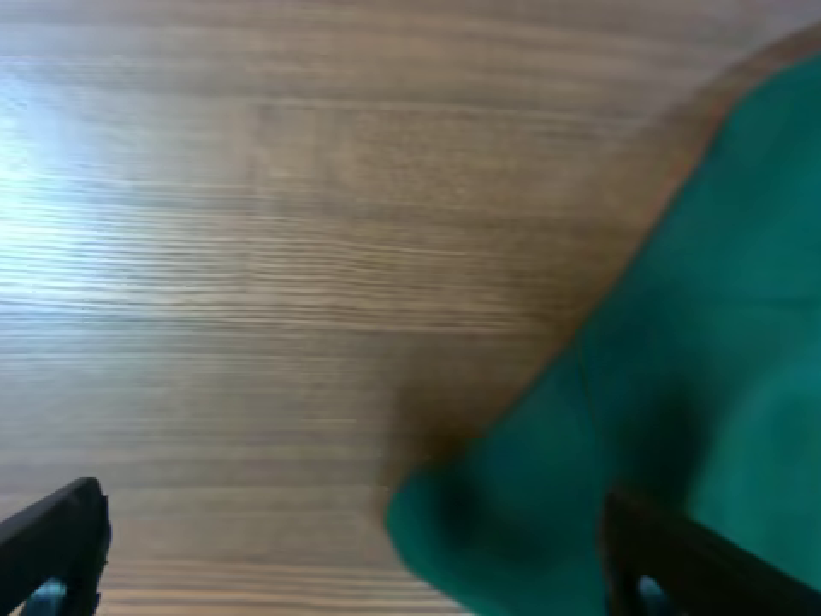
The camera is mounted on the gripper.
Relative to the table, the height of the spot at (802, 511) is 2.9 centimetres.
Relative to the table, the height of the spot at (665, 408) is 1.9 centimetres.
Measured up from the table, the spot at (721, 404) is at 2.6 centimetres.
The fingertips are 17.5 centimetres off the table.
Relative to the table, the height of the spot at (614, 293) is 0.0 centimetres.
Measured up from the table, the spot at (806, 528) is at 3.0 centimetres.
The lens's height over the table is 26.6 centimetres.
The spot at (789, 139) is 2.0 centimetres above the table.
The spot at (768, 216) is 2.2 centimetres above the table.
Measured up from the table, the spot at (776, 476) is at 2.8 centimetres.
